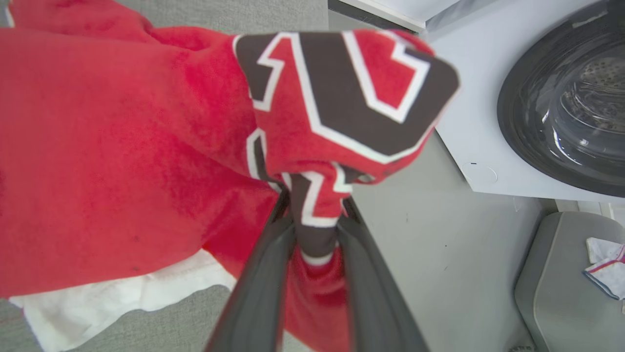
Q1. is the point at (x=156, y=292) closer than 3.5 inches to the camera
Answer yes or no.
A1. No

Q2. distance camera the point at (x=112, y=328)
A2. Around 135 millimetres

